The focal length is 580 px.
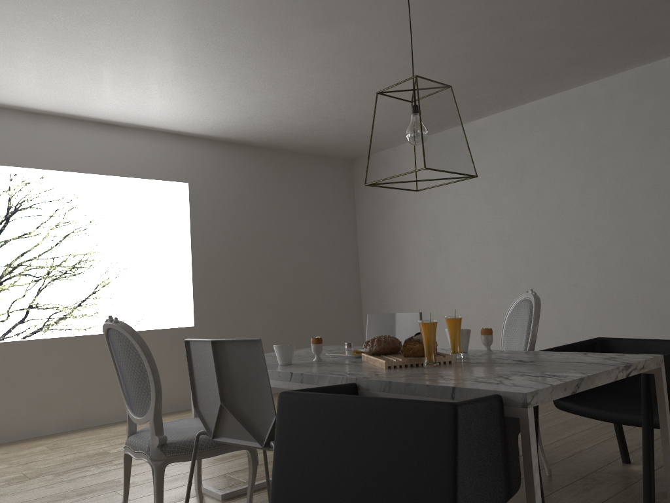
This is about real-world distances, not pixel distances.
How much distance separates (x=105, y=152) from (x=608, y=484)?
4.15 m

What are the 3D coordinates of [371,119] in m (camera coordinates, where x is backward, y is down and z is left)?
(-5.03, -1.14, -0.31)

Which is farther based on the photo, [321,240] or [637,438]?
[321,240]

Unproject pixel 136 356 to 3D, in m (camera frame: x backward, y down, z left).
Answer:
(-2.05, 0.37, 0.70)

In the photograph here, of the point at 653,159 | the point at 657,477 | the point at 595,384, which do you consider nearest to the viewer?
the point at 595,384

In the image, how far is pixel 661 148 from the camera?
13.3 ft

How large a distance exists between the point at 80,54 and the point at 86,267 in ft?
6.69

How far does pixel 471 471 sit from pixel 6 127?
4214mm

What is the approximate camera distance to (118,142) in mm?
4758

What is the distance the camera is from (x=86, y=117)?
453 cm

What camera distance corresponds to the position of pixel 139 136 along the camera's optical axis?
16.0 feet

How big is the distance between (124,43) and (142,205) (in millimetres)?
2151

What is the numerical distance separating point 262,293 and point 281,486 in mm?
4001

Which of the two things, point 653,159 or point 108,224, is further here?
point 108,224

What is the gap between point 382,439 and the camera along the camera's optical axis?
1.39 metres

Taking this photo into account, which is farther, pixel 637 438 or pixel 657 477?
pixel 637 438

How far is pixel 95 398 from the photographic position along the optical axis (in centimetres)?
443

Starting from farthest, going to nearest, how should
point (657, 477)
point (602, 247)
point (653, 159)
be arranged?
1. point (602, 247)
2. point (653, 159)
3. point (657, 477)

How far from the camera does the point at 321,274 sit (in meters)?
6.02

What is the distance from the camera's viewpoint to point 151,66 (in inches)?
144

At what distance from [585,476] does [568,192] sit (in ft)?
8.51

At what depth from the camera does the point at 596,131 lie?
4410mm

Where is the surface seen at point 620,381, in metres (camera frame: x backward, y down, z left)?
(-2.56, 0.57, -1.26)
